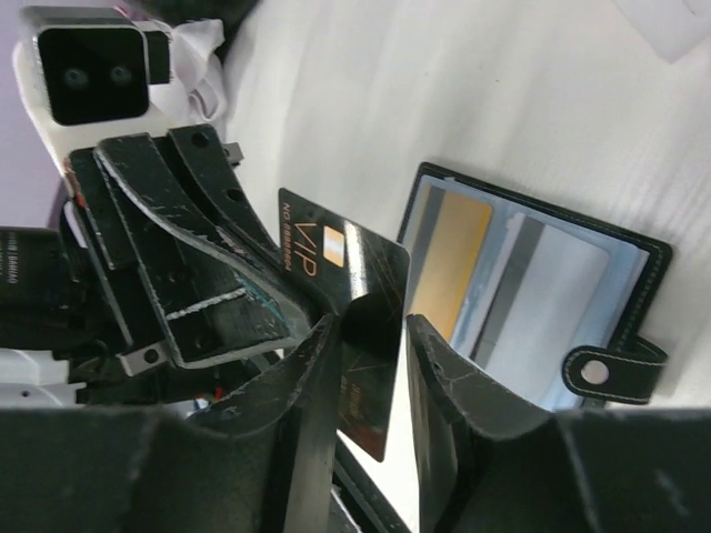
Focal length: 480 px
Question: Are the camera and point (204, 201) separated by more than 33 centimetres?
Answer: No.

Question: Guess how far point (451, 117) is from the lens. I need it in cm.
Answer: 28.9 centimetres.

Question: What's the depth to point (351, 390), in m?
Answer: 0.156 metres.

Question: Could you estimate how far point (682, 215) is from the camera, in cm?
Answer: 19.1 centimetres.

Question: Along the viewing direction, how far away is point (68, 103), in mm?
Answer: 209 millimetres.

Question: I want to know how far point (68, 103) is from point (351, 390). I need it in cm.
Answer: 17.2 centimetres.

